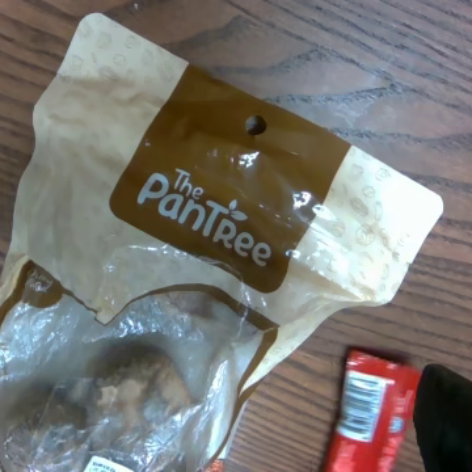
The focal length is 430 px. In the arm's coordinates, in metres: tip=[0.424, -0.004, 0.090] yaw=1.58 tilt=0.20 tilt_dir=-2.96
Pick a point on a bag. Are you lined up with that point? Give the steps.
Bag: at (213, 249)
Spot straight below the gripper: (191, 281)
Gap right in the picture ≈ 0.008 m
Gap up in the picture ≈ 0.013 m
Picture right, in the arm's axes = (cos(yaw), sin(yaw)) = (cos(1.58), sin(1.58)) = (-0.009, 1.000)
Picture up, in the arm's axes = (-sin(yaw), cos(yaw)) = (-1.000, -0.009)
Move = gap right × picture right + gap up × picture up = 0.008 × (-0.009, 1.000) + 0.013 × (-1.000, -0.009) = (-0.013, 0.008) m
New position = tip + move = (0.424, -0.004) + (-0.013, 0.008) = (0.411, 0.004) m
Length of the move = √((-0.013)² + 0.008²) = 0.015 m
Lined up (within 0.02 m)? 0.015 < 0.02, so yes
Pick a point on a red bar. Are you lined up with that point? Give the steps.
Red bar: at (367, 409)
Spot straight below the gripper: (191, 281)
Gap right in the picture ≈ 0.080 m
Gap up in the picture ≈ -0.069 m
Picture right, in the arm's axes = (cos(yaw), sin(yaw)) = (cos(1.58), sin(1.58)) = (-0.009, 1.000)
Picture up, in the arm's axes = (-sin(yaw), cos(yaw)) = (-1.000, -0.009)
Move = gap right × picture right + gap up × picture up = 0.080 × (-0.009, 1.000) + (-0.069) × (-1.000, -0.009) = (0.068, 0.081) m
New position = tip + move = (0.424, -0.004) + (0.068, 0.081) = (0.492, 0.077) m
Length of the move = √(0.068² + 0.081²) = 0.106 m
Lined up (within 0.02 m)? 0.106 ≥ 0.02, so no
